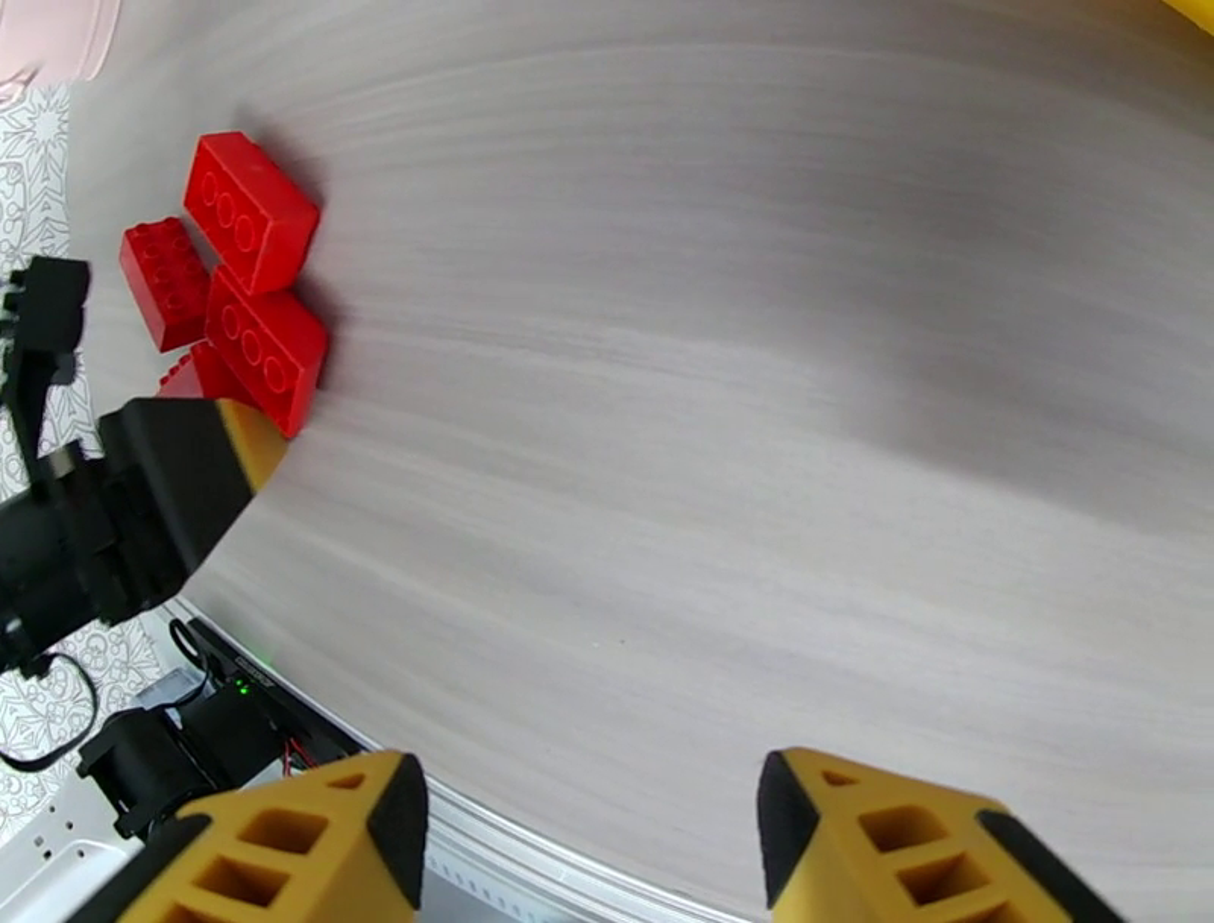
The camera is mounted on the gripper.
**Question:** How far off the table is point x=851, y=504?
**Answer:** It's 0.0 cm up.

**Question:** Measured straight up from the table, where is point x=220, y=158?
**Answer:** It's 2.1 cm up.

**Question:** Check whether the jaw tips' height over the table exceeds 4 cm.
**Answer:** yes

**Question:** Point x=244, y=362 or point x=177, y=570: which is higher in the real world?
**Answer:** Point x=177, y=570 is higher.

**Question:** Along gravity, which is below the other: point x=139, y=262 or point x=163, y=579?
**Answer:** It's point x=139, y=262.

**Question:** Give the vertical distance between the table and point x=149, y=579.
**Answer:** Its height is 8.5 cm.

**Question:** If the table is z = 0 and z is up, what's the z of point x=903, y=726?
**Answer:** Its height is 0.0 cm.

